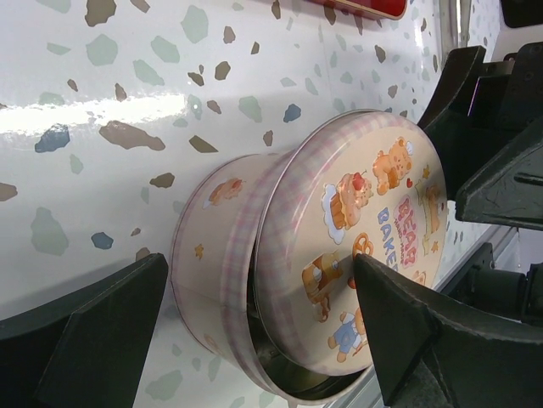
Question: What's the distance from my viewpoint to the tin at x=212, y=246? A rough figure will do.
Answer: roughly 148 millimetres

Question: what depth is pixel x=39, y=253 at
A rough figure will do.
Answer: roughly 138 millimetres

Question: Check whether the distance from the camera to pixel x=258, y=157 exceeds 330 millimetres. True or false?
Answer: false

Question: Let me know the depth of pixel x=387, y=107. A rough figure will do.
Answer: roughly 324 millimetres

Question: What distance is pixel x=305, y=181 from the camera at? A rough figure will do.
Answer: roughly 130 millimetres

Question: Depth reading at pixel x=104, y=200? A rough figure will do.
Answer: roughly 155 millimetres

